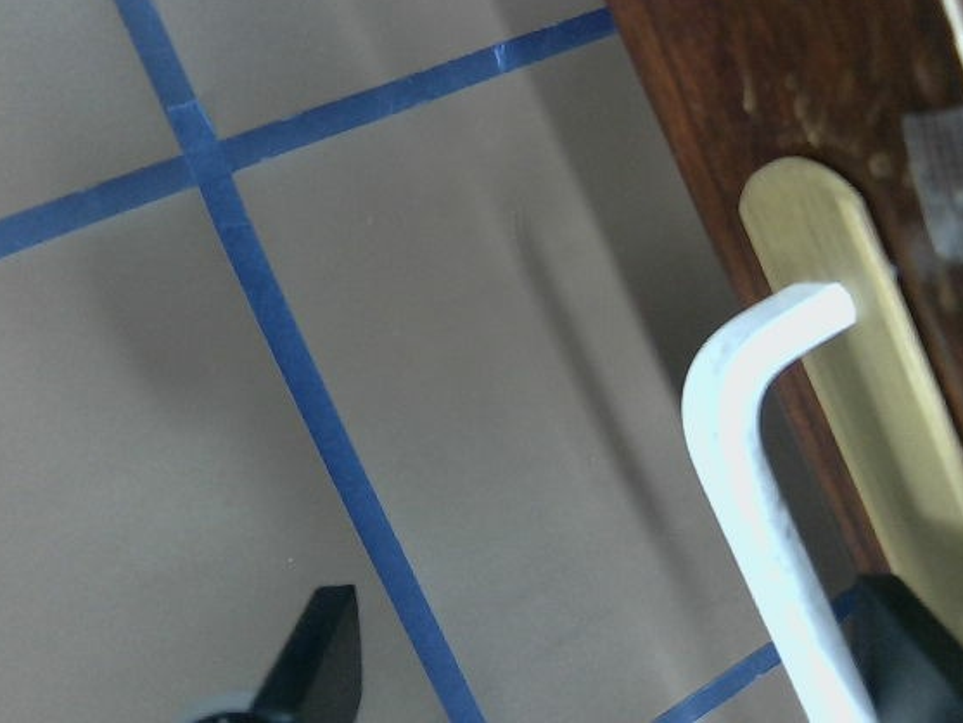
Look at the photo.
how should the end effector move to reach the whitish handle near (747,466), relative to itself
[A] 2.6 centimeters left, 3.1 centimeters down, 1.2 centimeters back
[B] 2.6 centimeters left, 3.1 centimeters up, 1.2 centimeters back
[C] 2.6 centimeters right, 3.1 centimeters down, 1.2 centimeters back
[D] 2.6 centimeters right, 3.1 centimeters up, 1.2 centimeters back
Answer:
[D] 2.6 centimeters right, 3.1 centimeters up, 1.2 centimeters back
